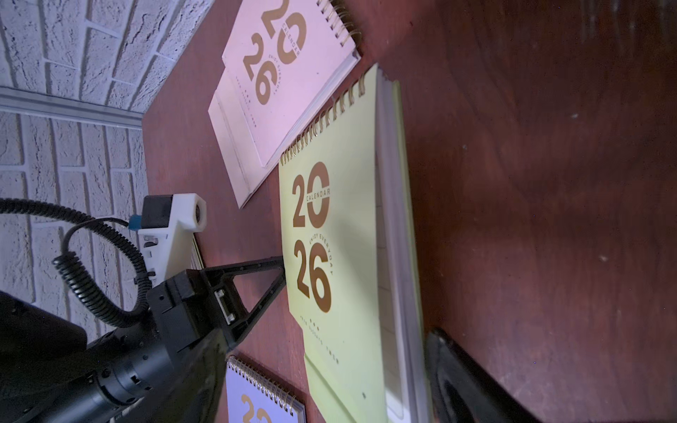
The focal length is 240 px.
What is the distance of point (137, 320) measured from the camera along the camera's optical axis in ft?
0.618

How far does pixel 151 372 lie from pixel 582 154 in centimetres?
29.4

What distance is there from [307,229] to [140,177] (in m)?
0.732

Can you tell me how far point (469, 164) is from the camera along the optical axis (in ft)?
0.431

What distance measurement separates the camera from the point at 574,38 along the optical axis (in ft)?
0.334

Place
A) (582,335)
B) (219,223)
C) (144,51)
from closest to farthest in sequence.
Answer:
(582,335)
(219,223)
(144,51)

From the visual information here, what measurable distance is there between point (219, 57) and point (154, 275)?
263mm

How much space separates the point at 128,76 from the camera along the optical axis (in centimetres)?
49.1

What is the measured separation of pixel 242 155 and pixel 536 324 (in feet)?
0.941

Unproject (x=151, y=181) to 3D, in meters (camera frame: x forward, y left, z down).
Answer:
(0.570, 0.423, -0.061)

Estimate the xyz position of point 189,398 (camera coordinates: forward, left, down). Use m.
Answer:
(0.066, 0.038, 0.049)

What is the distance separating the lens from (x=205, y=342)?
3.29 inches

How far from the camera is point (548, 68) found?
0.108 metres

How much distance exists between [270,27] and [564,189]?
0.827 feet

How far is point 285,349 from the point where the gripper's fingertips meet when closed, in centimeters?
19.2

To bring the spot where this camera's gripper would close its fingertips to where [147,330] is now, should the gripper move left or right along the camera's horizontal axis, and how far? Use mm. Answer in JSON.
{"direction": "left", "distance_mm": 144}

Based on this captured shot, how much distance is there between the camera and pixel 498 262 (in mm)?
126

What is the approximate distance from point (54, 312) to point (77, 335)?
1.827 ft

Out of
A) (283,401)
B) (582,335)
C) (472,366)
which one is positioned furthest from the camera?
(283,401)

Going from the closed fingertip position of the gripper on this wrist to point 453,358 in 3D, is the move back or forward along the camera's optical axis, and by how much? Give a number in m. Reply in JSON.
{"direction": "back", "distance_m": 0.023}

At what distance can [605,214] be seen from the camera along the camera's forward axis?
100 millimetres

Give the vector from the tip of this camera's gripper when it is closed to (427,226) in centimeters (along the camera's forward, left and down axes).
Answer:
(5.4, -6.2, -4.0)

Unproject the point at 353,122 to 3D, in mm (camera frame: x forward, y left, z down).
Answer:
(106, -11, -36)

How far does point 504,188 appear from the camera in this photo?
122 millimetres

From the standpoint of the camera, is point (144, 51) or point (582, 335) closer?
point (582, 335)

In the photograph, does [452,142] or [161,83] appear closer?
[452,142]
